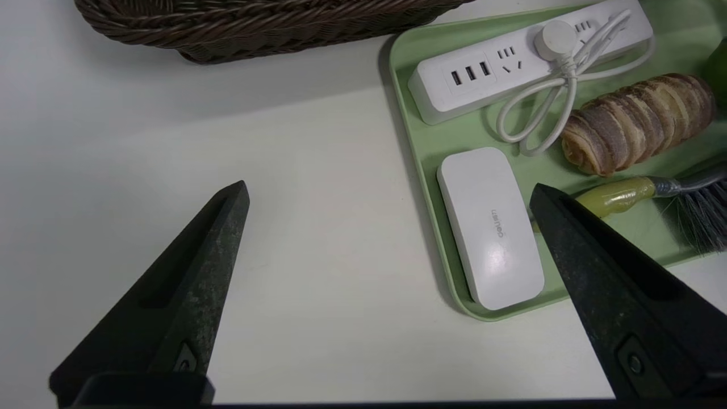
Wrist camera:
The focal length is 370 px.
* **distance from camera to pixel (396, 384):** 0.295 m
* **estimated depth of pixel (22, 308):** 0.271 m
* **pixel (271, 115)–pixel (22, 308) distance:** 0.238 m
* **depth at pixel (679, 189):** 0.320 m
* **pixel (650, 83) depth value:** 0.328 m
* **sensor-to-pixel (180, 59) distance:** 0.316 m
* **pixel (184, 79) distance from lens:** 0.313 m
